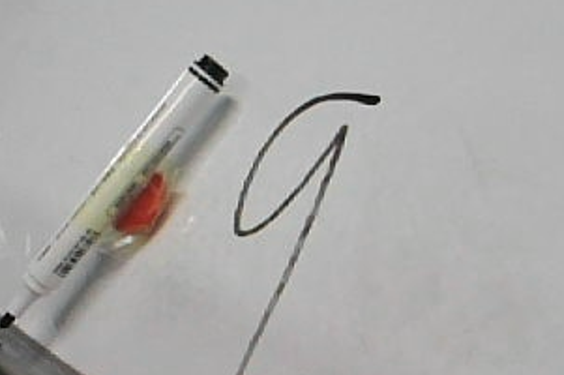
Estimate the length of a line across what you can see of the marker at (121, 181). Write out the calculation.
Physical size ≈ 15.1 cm
Endpoints: (0, 324), (220, 66)
Size in pixels = √((220 − 0)² + (324 − 66)²) = 339 px
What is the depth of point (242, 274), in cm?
32.8
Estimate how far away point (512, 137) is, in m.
0.28
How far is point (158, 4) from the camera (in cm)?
42.8
